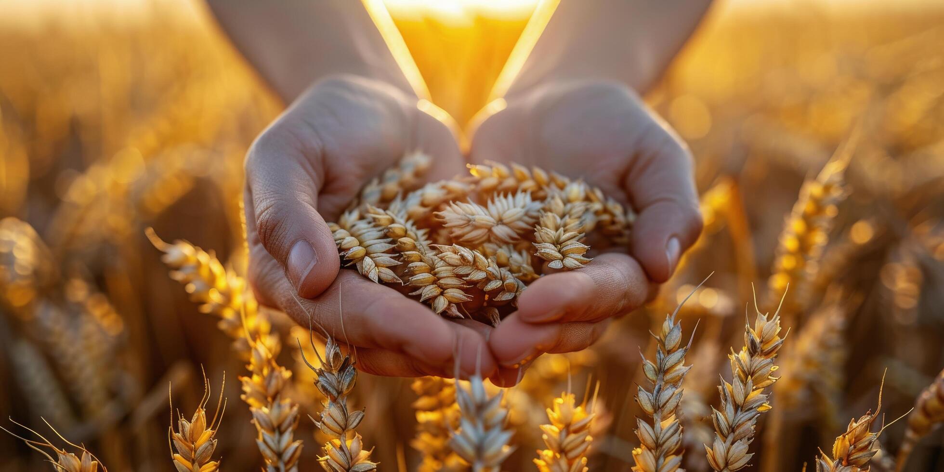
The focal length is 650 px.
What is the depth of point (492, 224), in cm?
22.2
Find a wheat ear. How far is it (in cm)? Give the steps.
Position in the image: (809, 229)
Edges: (788, 325), (856, 128)
Span in pixels = √((856 - 788)² + (325 - 128)²) = 208 px
Actual span ≈ 8.5 cm
Depth = focal length · actual span / span in pixels = 650 · 8.5 / 208 = 26.6 cm
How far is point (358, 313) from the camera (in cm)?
19.1
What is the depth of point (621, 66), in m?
0.366
